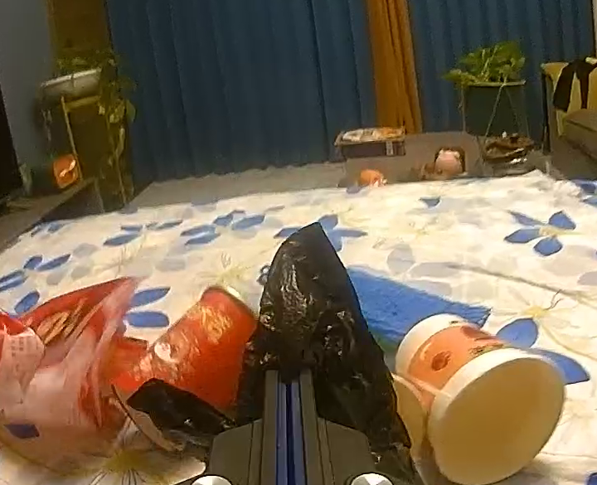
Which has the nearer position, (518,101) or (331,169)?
(518,101)

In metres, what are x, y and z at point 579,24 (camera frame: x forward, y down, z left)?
(2.863, -1.485, -1.894)

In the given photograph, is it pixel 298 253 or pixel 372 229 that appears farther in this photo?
pixel 372 229

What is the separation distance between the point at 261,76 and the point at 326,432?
11.152 ft

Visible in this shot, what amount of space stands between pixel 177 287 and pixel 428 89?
3065 mm

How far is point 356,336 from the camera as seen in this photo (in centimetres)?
12.8

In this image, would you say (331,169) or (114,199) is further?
(331,169)

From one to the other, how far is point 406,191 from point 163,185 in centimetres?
307.1

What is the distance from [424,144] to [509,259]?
150.1 centimetres

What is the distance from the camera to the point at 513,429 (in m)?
0.218

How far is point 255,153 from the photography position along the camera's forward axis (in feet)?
11.461

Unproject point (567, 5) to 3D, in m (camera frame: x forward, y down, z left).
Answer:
(2.829, -1.600, -1.802)

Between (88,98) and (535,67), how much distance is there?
273.1 centimetres

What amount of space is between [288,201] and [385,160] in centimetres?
113.2

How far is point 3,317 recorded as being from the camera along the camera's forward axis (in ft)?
0.669

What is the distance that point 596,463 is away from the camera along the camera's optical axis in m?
0.219

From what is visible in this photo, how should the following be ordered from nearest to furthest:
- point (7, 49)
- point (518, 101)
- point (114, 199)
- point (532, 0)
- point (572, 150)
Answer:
point (518, 101)
point (7, 49)
point (572, 150)
point (114, 199)
point (532, 0)

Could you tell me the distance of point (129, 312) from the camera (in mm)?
446

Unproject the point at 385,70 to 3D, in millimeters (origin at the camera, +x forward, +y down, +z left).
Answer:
(3184, -1125, -566)

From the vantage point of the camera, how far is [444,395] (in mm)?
216

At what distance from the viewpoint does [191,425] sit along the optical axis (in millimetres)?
154

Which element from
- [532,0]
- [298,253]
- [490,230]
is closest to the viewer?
[298,253]

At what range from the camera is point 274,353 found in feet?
0.402
